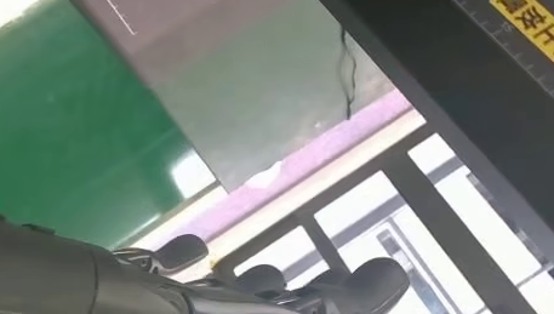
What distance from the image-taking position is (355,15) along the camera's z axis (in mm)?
341

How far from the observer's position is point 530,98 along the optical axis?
0.980 feet

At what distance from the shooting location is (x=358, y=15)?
34.0 centimetres

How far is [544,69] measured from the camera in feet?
0.992

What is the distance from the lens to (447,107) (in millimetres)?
308

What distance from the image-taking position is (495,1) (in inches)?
12.72

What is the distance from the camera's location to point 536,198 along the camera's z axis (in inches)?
11.05

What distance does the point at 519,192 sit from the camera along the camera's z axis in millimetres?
284

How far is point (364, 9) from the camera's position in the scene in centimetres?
34.0

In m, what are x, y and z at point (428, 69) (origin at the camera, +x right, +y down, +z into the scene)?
(0.092, -0.053, 0.318)
